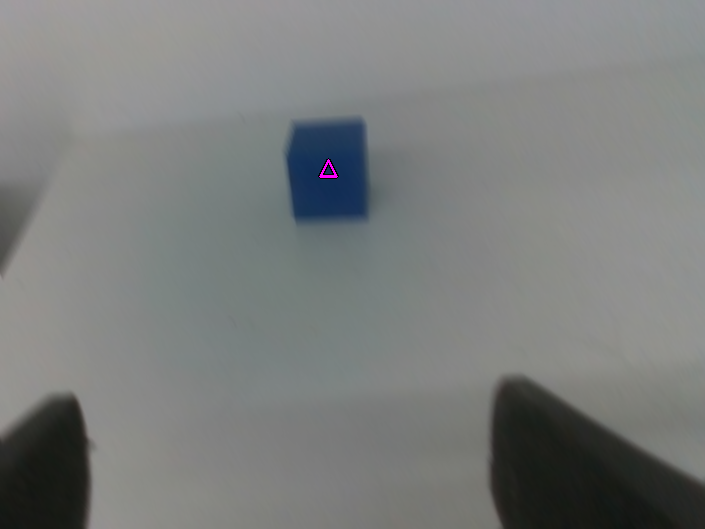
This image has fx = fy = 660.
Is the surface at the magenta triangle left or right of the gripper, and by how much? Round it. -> 3 cm right to line up with the surface at the magenta triangle.
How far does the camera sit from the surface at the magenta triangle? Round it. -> Close to 41 cm.
